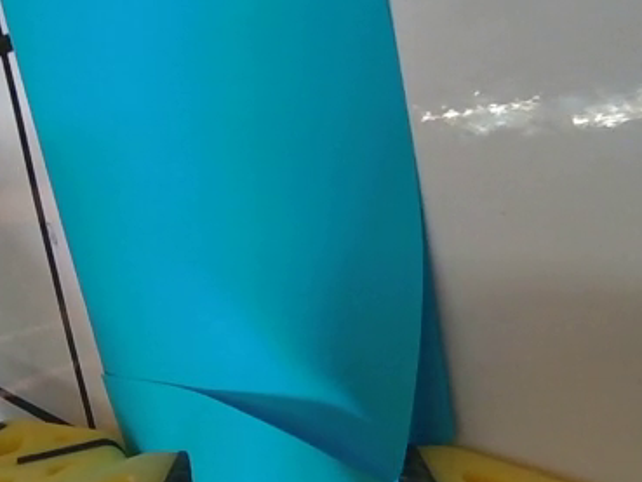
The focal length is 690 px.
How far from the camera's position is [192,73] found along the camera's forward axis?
0.352 ft

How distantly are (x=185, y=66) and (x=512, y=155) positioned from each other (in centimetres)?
5.6

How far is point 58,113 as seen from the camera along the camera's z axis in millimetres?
139

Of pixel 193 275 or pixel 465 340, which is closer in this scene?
pixel 465 340

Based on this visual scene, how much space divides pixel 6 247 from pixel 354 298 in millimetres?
125

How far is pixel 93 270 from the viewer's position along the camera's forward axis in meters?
0.147

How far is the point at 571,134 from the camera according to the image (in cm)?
7.0

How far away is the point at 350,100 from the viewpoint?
87 millimetres

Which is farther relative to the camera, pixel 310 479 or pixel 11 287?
pixel 11 287

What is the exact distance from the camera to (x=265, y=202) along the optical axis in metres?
0.103

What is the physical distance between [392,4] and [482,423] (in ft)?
0.172

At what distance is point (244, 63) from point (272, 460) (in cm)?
6.6

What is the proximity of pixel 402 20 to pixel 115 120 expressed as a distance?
0.066 m

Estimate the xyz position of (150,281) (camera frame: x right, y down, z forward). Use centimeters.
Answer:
(-3.3, 0.8, 13.1)

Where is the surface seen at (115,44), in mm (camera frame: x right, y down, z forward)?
(-36, -35, 119)

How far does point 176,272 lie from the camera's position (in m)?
0.123

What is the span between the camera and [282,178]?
0.326 feet

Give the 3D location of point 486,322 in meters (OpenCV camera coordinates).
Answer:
(0.020, 0.010, 0.083)

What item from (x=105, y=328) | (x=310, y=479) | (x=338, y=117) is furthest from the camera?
(x=105, y=328)

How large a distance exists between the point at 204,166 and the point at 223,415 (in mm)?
46

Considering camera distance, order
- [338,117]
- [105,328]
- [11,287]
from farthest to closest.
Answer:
1. [11,287]
2. [105,328]
3. [338,117]

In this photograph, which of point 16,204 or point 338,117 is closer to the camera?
point 338,117

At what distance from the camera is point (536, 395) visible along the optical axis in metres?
0.081
